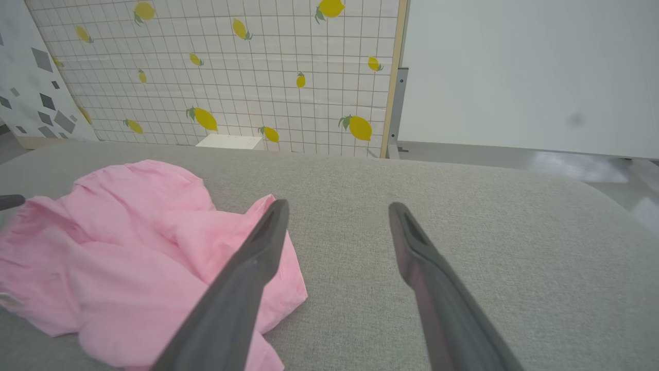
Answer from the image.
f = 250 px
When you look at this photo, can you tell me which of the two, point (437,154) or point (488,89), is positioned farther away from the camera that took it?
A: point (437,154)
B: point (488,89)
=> A
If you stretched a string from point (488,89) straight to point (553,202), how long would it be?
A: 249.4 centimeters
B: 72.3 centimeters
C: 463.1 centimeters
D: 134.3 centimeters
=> B
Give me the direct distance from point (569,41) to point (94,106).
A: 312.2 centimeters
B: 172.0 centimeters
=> B
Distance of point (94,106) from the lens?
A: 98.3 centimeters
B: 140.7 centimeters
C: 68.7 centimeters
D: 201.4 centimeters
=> A
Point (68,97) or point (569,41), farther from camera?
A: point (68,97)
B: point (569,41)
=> A
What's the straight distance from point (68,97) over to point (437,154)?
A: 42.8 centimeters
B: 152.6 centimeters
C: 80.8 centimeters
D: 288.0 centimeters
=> B
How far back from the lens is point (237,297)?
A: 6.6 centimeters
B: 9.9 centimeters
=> A
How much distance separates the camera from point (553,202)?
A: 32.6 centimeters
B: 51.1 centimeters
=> A
